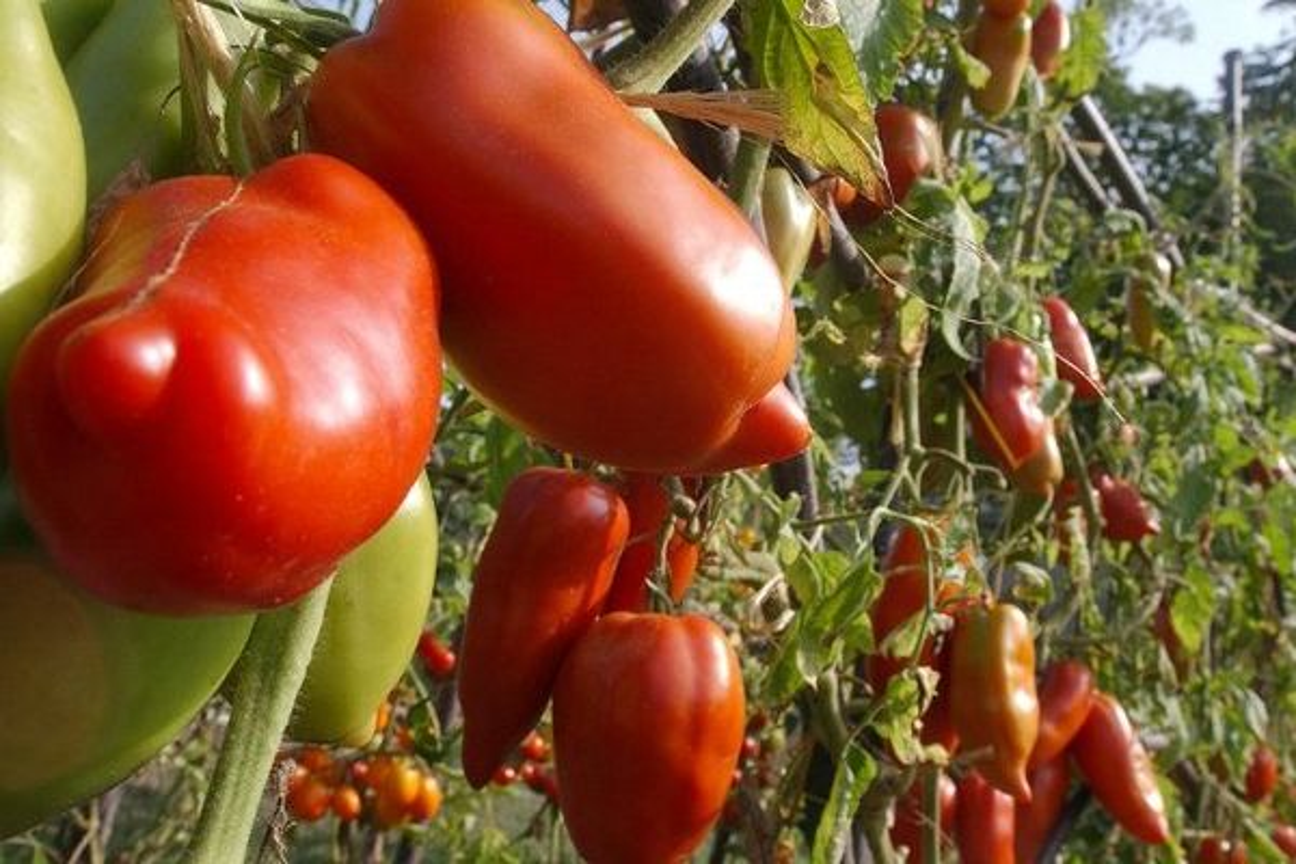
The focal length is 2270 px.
Prompt: Quick one: depth of the tomato cluster located at 361,789, in inches? Round it. Leave out the unit.
Response: 76

Prompt: From the camera, how far is the large ripe tomato located at 532,605, in inches? Round it. Leave out the unit.
Response: 31

Prompt: Estimate how far from the lens the green leaf located at 962,275 is. Measure in inches. Round it. Leave out the unit.
Response: 39

Prompt: If you measured straight from the surface at 320,439 to the green leaf located at 962,275 with a ruler, what would you get, in inches? Round it. Leave out the unit.
Response: 23

Prompt: What's the front-to-back distance from the surface at 230,569 to the surface at 199,111, relative to the camera, in inches? Round it. Leave out the unit.
Response: 3

